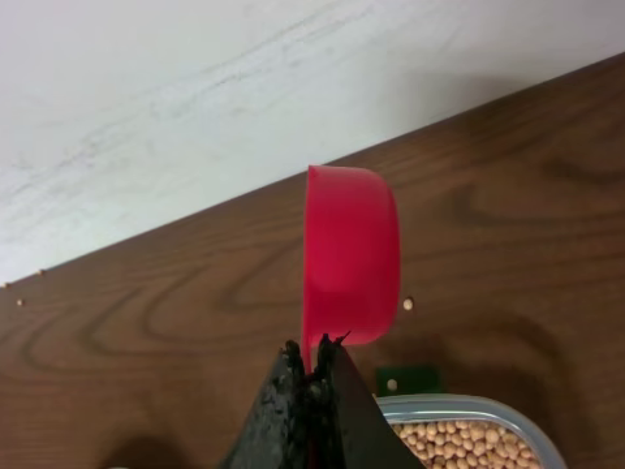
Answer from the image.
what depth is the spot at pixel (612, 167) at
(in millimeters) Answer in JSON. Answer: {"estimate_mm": 302}
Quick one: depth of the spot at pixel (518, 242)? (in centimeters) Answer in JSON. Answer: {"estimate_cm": 31.3}
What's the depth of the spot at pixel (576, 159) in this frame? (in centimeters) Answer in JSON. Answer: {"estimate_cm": 31.4}
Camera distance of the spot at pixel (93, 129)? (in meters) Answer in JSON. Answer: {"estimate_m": 0.315}
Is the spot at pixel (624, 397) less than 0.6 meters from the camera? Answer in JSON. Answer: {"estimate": true}
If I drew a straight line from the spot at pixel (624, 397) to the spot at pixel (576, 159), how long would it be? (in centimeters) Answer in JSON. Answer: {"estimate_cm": 16.3}
